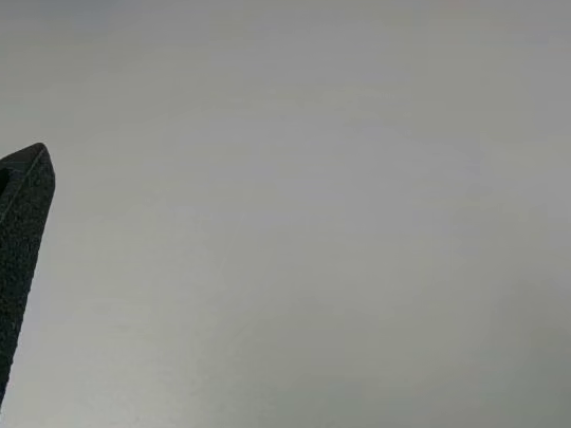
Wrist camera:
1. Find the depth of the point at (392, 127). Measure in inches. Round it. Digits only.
14
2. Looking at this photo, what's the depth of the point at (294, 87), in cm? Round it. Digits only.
38
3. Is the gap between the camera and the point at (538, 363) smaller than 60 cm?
Yes.
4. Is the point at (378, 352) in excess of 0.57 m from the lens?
No.
